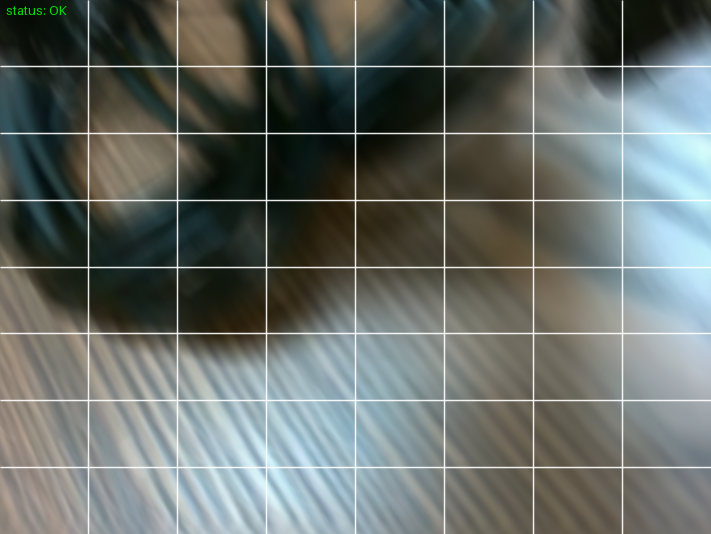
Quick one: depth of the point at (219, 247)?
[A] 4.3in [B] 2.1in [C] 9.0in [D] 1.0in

A

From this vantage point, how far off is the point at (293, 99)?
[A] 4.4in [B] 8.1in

A

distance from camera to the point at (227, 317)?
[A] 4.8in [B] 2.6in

A

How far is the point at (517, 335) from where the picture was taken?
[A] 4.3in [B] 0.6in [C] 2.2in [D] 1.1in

A

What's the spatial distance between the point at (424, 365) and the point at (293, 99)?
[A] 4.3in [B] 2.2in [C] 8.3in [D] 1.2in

B

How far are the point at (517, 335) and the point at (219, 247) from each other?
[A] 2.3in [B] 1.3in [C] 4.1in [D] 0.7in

A

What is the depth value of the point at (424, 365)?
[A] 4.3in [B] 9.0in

A

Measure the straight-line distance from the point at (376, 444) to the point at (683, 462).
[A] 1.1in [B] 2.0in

B

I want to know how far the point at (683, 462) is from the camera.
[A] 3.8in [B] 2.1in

A

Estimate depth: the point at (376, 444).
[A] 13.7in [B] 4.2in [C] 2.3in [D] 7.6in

B

